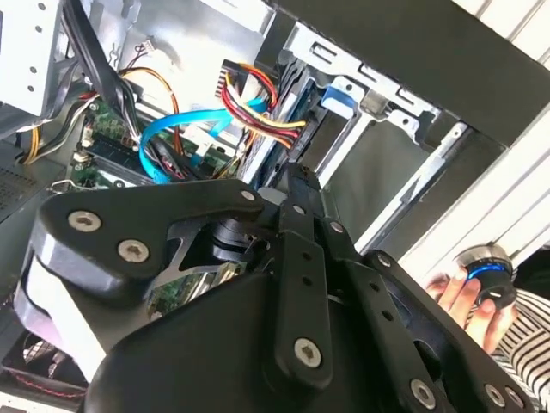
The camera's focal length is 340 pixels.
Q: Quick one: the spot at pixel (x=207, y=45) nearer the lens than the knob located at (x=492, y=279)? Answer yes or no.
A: yes
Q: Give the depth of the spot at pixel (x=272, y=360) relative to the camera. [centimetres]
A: 6.0 cm
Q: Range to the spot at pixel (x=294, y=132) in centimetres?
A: 18.4 cm
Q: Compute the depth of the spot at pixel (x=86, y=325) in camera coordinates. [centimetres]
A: 6.1 cm
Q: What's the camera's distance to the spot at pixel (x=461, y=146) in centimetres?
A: 17.1 cm
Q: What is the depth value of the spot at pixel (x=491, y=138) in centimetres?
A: 16.7 cm
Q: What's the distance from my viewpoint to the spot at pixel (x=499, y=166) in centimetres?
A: 36.8 cm
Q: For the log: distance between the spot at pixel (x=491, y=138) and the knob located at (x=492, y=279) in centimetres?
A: 30.2 cm
